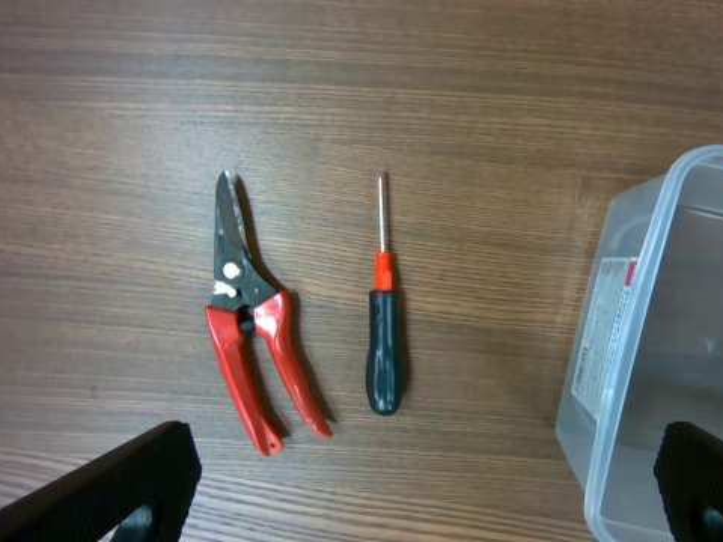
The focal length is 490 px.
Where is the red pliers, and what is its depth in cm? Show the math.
Position in the image: (252, 306)
Opposite edges: (209, 326), (289, 300)
Size in the image = sqrt((289 - 209)^2 + (326 - 300)^2) = 84 px
Real size: about 5.1 cm
Distance = focal length * real size / size in the image = 490 * 5.1 / 84 = 29.8 cm
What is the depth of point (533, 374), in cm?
31.1
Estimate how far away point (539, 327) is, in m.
0.309
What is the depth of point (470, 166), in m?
0.302
